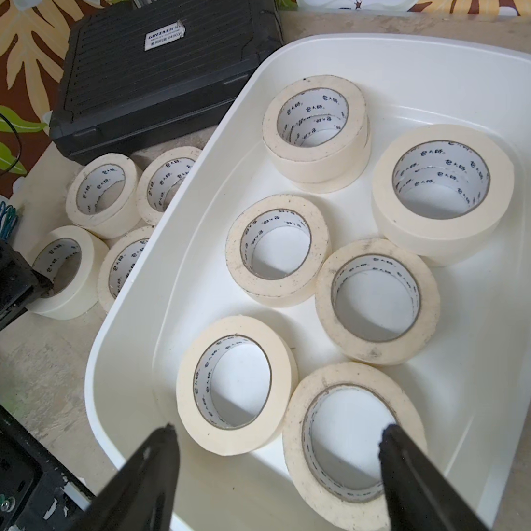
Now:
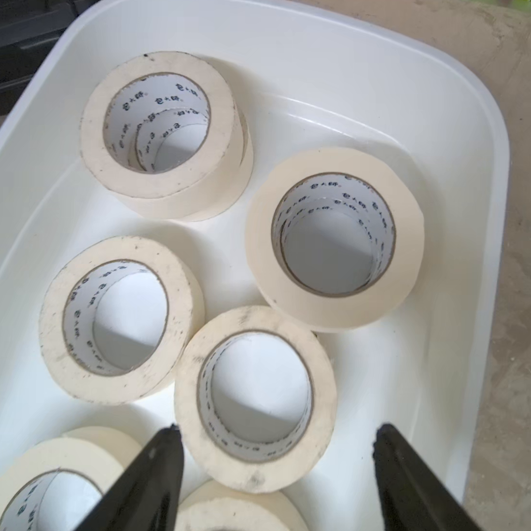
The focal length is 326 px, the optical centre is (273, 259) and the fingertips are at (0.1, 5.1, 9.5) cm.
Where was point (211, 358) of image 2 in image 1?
[341, 273]
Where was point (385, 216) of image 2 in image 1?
[481, 169]
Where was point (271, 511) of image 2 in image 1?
[386, 374]
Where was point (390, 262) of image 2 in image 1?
[485, 197]
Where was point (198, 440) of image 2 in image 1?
[332, 323]
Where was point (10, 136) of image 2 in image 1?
[225, 128]
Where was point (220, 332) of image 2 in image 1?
[348, 254]
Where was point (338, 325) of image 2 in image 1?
[442, 237]
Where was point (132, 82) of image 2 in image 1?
[295, 95]
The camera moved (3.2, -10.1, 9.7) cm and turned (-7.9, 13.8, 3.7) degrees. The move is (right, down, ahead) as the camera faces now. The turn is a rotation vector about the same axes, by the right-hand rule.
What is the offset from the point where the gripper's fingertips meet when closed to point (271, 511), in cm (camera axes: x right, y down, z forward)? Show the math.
In image 1: (386, 374)
Lens distortion: small
Without the rotation = (386, 374) rotated by (7.9, -13.8, -3.7) degrees = (306, 316)
Parallax in y = 316 - 511 = -195 px
Pixels from centre = 316 - 259 = 57 px
Depth = (focal length · move down - pixels from centre · move ahead) / parallax = (326 · (-10.1) - 57 · 9.7) / (-195) = (-3292.6 - 552.9) / (-195) = -3845.5 / (-195) = 19.7 cm
Right of the camera ≈ -0.2 cm
Down from the camera ≈ 14.2 cm
Offset = (right, down, depth) - fingertips = (-0.2, 14.2, 19.7) - (0.1, 5.1, 9.5) = (-0.3, 9.1, 10.2) cm
If I closed now, would that point be between the fingertips? no
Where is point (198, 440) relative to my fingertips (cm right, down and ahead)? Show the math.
In image 1: (332, 323)
Lens distortion: small
Without the rotation = (332, 323) rotated by (7.9, -13.8, -3.7) degrees = (255, 275)
Parallax in y = 275 - 440 = -165 px
Pixels from centre = 275 - 259 = 16 px
Depth = (focal length · move down - pixels from centre · move ahead) / parallax = (326 · (-10.1) - 16 · 9.7) / (-165) = (-3292.6 - 155.2) / (-165) = -3447.8 / (-165) = 20.9 cm
Right of the camera ≈ -4.8 cm
Down from the camera ≈ 10.9 cm
Offset = (right, down, depth) - fingertips = (-4.8, 10.9, 20.9) - (0.1, 5.1, 9.5) = (-4.9, 5.8, 11.4) cm
If I closed now, would that point be between the fingertips? no
